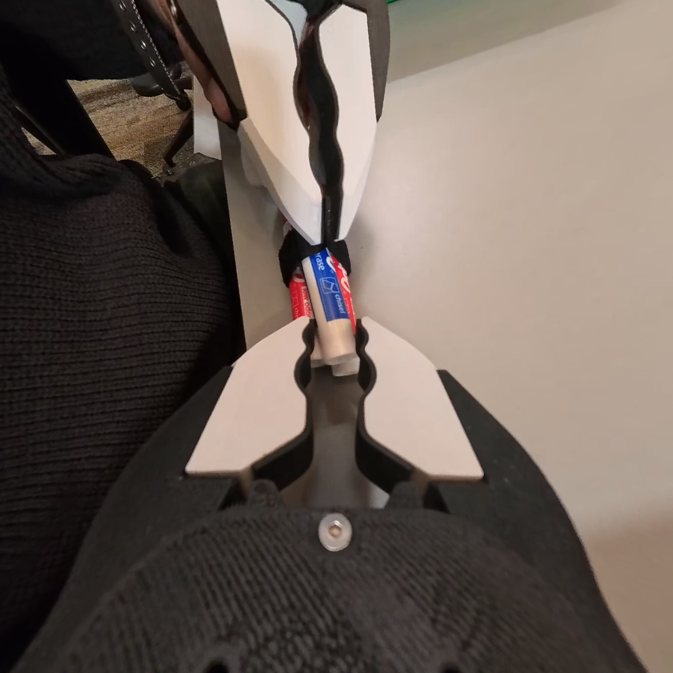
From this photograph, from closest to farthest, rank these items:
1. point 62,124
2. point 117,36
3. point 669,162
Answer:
1. point 669,162
2. point 117,36
3. point 62,124

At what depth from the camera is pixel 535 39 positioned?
8.40 inches

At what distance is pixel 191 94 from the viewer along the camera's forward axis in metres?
1.243

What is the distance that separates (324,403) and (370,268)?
8.9 centimetres

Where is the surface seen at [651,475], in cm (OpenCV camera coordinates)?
(14.9, 6.6, 13.4)

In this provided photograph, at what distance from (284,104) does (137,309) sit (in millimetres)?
135

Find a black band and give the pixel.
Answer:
(291, 262)

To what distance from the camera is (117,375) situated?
6.20 inches

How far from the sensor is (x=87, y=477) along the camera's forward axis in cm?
14.5

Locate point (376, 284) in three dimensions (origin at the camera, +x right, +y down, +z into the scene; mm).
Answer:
(25, -33, 178)

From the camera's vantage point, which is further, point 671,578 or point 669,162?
point 669,162

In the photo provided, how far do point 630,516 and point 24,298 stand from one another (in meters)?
0.307

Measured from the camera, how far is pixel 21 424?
13.3 cm

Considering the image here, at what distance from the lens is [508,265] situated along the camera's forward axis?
0.559ft

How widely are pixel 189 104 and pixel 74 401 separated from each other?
1627 millimetres

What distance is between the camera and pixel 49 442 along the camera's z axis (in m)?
0.140

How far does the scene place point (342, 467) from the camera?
6.01 inches

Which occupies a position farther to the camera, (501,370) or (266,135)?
(501,370)
